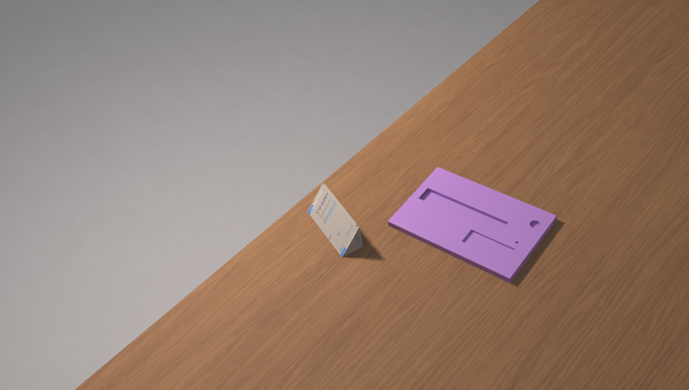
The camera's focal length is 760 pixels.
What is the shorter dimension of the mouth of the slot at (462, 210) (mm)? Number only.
28
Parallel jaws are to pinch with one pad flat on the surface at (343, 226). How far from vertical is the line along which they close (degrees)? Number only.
51
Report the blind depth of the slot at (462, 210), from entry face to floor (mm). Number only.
7
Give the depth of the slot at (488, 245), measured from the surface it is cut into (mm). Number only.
4
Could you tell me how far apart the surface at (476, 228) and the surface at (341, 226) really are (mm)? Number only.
208
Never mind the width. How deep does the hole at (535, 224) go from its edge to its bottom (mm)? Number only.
5
